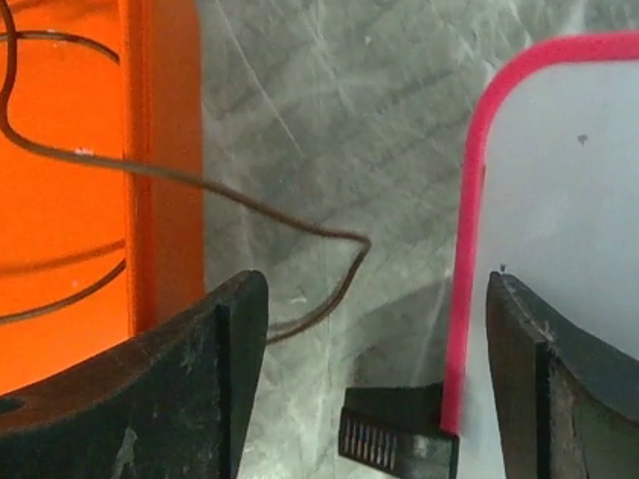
* **depth at the point at x=415, y=426 (cm):** 15.8
* **direct distance the point at x=415, y=426–the point at x=549, y=66 (cm):** 8.8
* **camera depth of the point at x=77, y=330 (cm):** 18.4
* **farther object (the point at x=263, y=69 | the point at x=133, y=142):** point at x=263, y=69
* **camera depth of the point at x=549, y=66 (cm):** 13.8
* **camera range to the point at x=321, y=32 (cm):** 17.3
* **the point at x=110, y=69 camera depth (cm):** 17.2
* **line length the point at x=133, y=142 to the point at x=110, y=69 (cm):** 5.2
